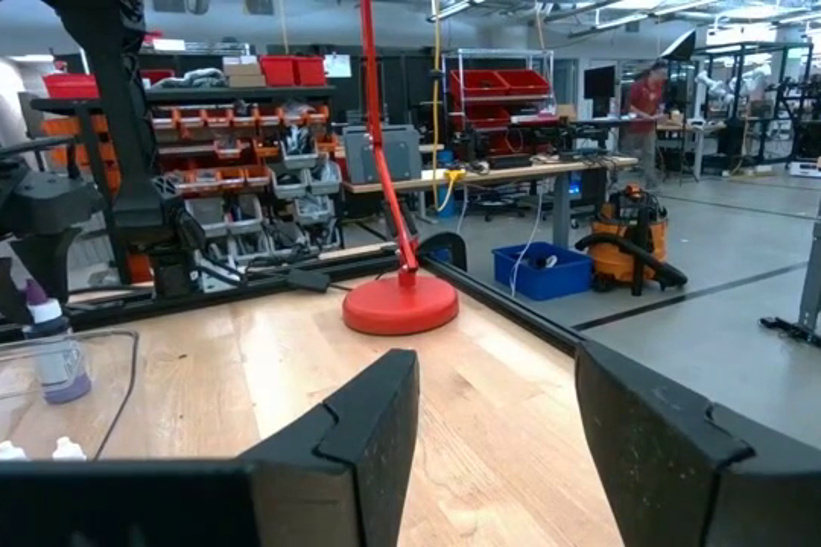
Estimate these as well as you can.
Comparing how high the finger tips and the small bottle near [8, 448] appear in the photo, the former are higher.
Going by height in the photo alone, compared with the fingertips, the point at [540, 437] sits lower.
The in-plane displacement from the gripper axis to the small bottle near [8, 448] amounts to 30.9 cm left and 16.7 cm down.
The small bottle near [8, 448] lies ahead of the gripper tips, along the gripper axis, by 16.7 cm.
